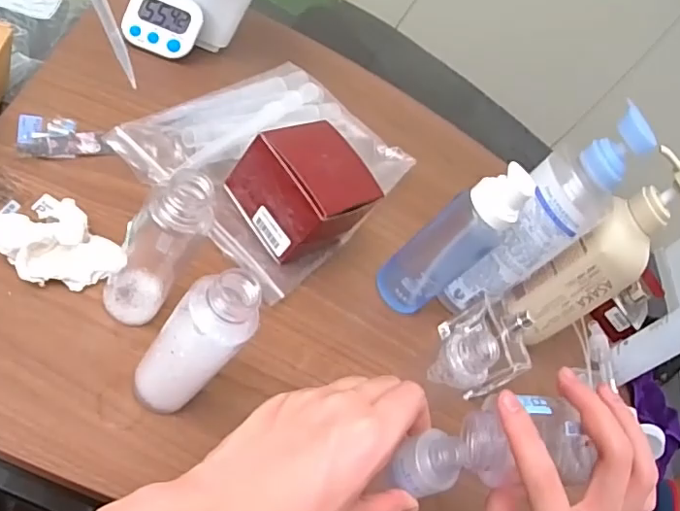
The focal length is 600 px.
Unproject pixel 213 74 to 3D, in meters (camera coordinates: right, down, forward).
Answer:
(-0.112, -0.180, 0.563)

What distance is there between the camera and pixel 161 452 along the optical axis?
0.323m

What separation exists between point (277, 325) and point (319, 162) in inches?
4.83

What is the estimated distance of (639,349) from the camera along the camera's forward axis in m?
0.667

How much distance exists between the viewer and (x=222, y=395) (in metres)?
0.369

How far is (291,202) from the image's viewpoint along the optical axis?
47.4 cm

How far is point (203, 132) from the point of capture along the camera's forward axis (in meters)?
0.472

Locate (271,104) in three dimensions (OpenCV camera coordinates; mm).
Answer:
(-55, -136, 528)

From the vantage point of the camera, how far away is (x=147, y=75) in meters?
0.506

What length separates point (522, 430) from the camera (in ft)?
0.929

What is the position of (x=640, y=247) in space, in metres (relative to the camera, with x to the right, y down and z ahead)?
(0.272, -0.021, 0.482)

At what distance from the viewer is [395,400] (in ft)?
1.005

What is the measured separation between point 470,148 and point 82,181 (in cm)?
57.2

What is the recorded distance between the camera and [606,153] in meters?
0.429
